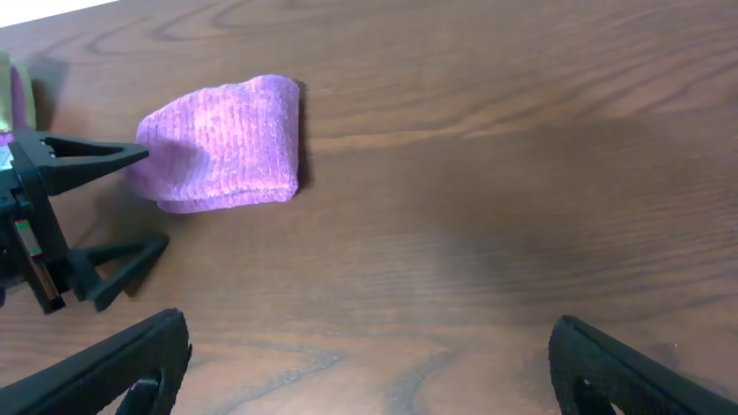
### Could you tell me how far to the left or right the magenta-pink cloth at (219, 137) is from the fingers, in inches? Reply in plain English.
Should be 5.4 inches to the left.

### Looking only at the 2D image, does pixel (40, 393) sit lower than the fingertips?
Yes.

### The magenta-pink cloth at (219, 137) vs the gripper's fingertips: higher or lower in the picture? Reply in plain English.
The magenta-pink cloth at (219, 137) is higher in the picture.

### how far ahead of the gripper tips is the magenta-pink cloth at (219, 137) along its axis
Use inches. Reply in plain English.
10.5 inches more.

